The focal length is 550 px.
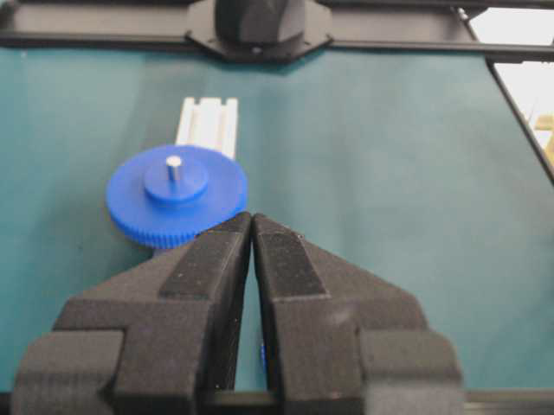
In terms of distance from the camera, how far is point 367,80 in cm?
75.1

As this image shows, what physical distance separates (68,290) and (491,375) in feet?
1.102

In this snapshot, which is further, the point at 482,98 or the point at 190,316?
the point at 482,98

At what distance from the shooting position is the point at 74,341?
85mm

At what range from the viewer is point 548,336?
0.428 meters

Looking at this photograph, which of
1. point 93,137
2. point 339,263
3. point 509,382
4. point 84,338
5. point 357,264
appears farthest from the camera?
point 93,137

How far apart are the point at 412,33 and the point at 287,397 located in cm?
83.3

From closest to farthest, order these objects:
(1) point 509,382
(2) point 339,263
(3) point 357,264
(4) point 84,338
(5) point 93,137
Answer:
1. (4) point 84,338
2. (2) point 339,263
3. (1) point 509,382
4. (3) point 357,264
5. (5) point 93,137

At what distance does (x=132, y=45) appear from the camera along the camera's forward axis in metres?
0.775

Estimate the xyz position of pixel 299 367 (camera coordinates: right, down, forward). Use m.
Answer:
(0.005, 0.026, 0.088)

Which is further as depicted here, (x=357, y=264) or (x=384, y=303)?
(x=357, y=264)

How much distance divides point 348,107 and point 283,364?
2.063ft

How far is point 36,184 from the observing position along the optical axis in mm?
560

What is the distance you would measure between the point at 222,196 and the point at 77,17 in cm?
54.5

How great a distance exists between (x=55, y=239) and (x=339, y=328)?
18.08 inches

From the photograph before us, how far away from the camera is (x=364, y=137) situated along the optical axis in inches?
25.41

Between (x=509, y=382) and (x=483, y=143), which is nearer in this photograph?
(x=509, y=382)

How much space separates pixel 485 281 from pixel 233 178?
0.777 ft

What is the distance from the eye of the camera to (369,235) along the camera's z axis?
523 millimetres

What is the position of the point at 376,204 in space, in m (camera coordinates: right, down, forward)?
(0.110, 0.001, 0.553)

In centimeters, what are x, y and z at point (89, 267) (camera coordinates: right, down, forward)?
(-15.3, 5.5, 47.6)

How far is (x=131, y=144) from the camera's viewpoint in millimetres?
617

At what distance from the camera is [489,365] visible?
409 mm
